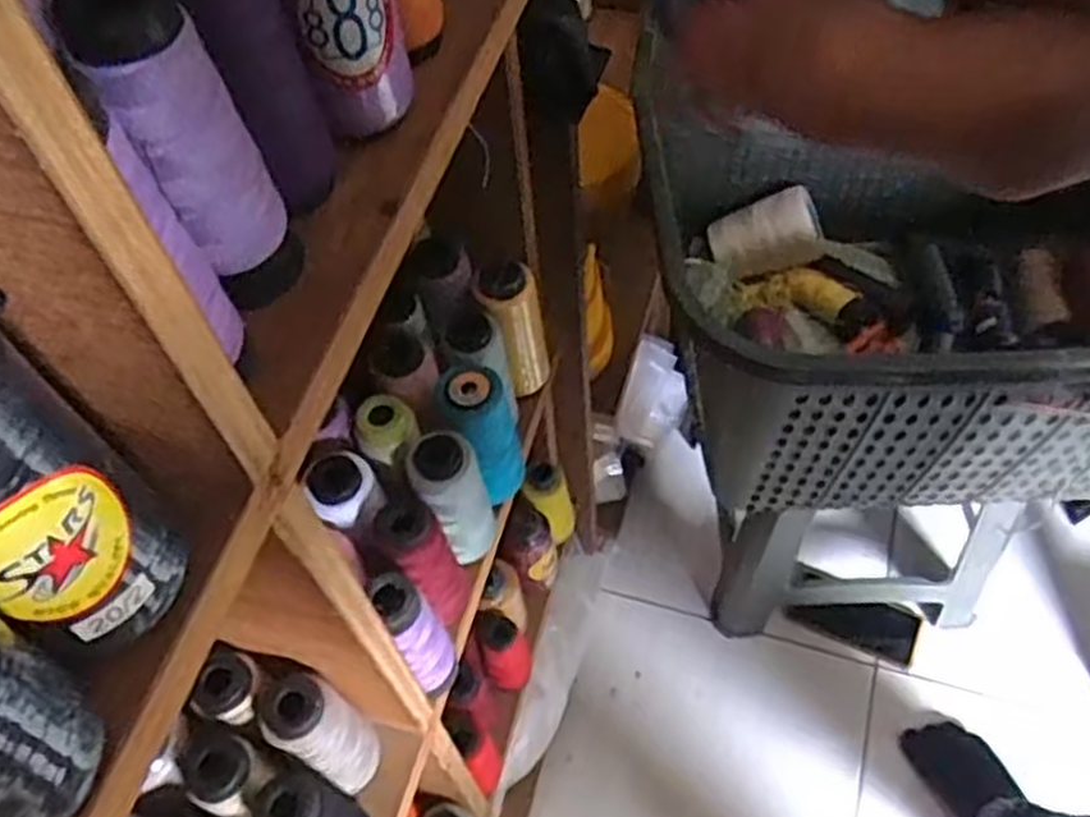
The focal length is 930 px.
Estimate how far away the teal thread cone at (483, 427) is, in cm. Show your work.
Edges: (450, 368), (521, 488)
True size ~ 9.2 cm
Size in the image = sqrt((521 - 450)**2 + (488 - 368)**2) = 139 px
Depth = focal length * true size / size in the image = 930 * 9.2 / 139 = 61.6 cm
